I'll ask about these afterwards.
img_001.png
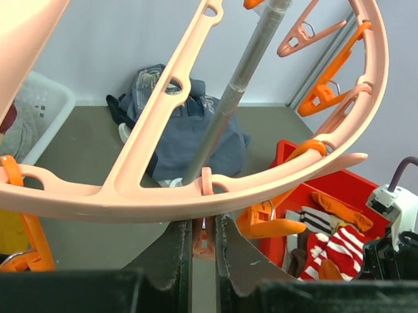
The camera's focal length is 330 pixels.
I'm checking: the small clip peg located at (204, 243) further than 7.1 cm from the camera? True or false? true
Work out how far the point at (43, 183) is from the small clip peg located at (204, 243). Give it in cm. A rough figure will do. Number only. 6
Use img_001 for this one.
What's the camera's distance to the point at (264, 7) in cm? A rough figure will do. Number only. 35
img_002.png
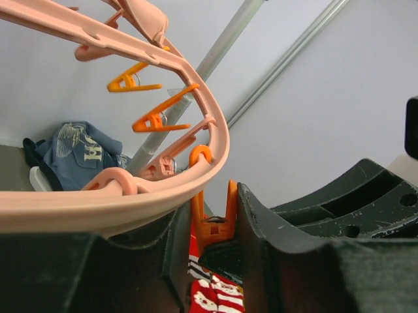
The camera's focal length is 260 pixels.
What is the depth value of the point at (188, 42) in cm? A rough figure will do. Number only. 65
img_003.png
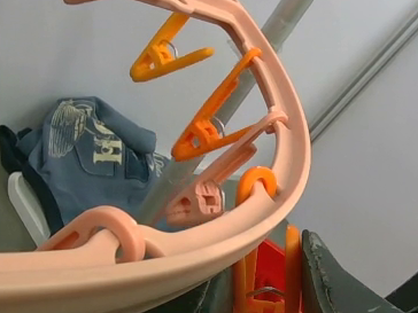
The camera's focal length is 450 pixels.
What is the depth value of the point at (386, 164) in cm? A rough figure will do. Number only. 89
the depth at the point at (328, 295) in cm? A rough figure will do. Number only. 9
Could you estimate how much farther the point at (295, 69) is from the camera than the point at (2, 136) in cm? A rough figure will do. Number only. 22
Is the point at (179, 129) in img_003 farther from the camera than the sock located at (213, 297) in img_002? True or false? true
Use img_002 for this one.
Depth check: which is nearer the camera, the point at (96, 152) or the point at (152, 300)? point at (152, 300)
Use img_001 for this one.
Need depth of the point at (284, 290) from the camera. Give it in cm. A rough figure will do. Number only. 3
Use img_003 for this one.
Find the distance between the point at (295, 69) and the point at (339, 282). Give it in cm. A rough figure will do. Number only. 80
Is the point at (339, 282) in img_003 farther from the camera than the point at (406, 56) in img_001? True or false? false
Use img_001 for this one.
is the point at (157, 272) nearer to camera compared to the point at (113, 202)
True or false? true
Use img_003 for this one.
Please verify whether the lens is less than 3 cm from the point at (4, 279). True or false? false
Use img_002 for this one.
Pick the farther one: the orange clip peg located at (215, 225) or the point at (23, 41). point at (23, 41)
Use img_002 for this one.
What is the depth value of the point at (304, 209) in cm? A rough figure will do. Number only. 16
